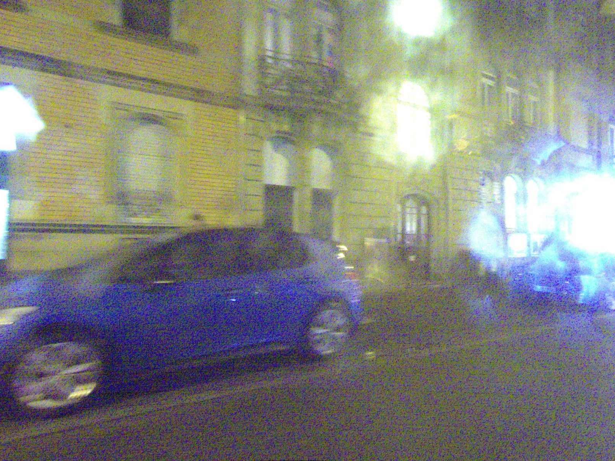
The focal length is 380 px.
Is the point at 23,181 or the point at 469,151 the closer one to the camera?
the point at 23,181

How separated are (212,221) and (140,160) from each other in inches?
69.2

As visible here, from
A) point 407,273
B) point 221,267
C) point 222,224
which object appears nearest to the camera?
point 221,267

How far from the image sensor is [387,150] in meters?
10.3

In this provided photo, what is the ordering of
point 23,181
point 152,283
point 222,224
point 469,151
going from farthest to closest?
point 469,151 > point 222,224 > point 23,181 > point 152,283

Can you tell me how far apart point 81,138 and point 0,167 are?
128cm

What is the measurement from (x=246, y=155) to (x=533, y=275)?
688cm

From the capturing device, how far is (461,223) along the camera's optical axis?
39.0ft

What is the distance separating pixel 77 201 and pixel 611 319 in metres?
9.80

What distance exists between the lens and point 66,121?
6319mm

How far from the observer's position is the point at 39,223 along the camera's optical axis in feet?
19.8

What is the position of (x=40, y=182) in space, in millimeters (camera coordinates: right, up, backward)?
(-4410, 758, -6129)

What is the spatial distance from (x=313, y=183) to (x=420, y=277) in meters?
4.39

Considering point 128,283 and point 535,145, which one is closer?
point 128,283

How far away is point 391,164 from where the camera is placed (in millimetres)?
10352

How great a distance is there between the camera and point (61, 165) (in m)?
6.30

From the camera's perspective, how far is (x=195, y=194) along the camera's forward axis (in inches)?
296

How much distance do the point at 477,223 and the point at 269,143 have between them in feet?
25.2

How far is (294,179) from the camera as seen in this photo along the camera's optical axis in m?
8.99

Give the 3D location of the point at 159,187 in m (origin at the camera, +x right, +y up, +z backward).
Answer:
(-2.92, 0.82, -7.36)

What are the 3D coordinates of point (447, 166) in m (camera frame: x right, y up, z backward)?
(4.21, 1.87, -11.60)

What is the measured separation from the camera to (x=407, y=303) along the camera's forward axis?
8.19 metres

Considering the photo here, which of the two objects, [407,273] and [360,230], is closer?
[360,230]
